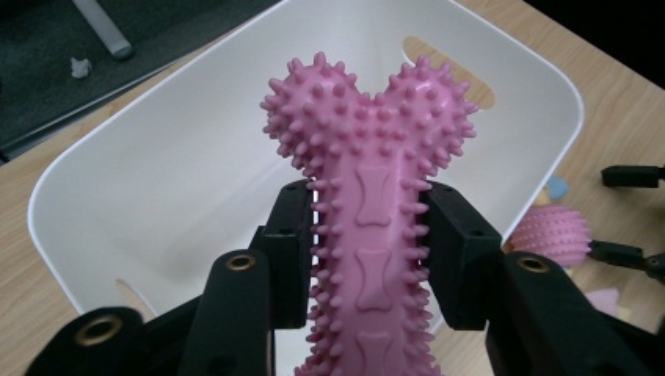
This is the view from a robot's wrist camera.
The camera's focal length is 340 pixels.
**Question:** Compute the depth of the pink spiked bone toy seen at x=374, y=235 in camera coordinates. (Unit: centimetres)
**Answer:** 7.5

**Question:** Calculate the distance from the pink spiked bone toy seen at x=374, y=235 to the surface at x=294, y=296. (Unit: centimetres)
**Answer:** 2.2

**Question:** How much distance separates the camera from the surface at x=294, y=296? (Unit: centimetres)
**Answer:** 7.4

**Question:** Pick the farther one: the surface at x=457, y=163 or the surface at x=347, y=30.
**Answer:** surface at x=457, y=163

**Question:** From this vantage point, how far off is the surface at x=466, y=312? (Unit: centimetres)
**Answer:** 7.4

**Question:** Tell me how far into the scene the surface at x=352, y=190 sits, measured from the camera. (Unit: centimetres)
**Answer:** 7.6

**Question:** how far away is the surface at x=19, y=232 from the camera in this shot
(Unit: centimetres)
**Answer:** 29.5

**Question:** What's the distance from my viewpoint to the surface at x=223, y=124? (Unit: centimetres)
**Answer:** 24.2

